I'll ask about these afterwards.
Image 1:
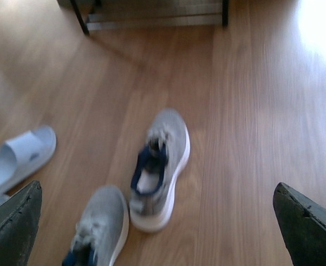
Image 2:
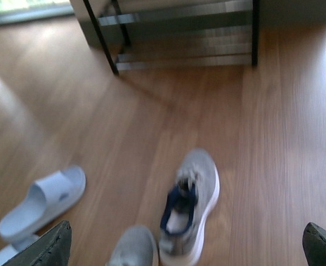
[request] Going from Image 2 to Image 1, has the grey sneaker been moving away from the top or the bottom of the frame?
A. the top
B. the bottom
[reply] B.
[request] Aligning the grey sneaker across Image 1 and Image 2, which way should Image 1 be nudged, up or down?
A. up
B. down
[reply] B.
